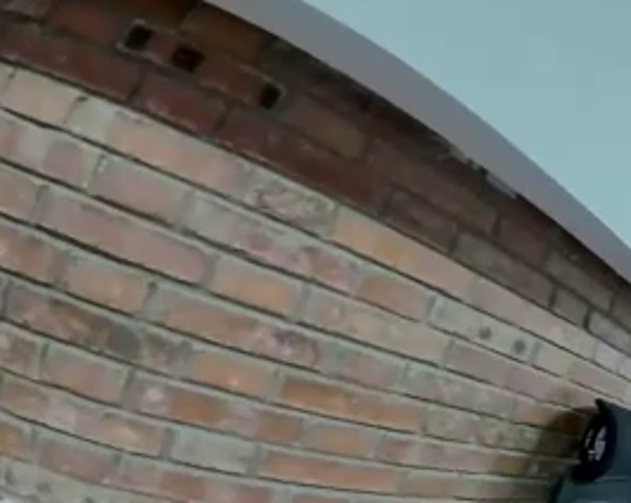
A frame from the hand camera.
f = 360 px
> Can you tell how far the spot at (x=577, y=349) is from the camera in inches? Leave out the unit.
22.6
> For this image, determine the depth of the spot at (x=591, y=274). Report lengths in inches. Leave out the unit.
22.8
> How much farther off is the spot at (x=504, y=186) than the spot at (x=534, y=77) in inches? Leave out the unit.
5.6
> how far away is the spot at (x=442, y=304) from the camera in this shot
Report lengths in inches. Leave out the unit.
20.9
> Check: the spot at (x=209, y=451) nearer than 10 inches to camera?
No
> Estimate, in the real 3D scene, the distance from the spot at (x=300, y=24) to the spot at (x=504, y=186). Report lengths in inches. Leave out the unit.
15.1
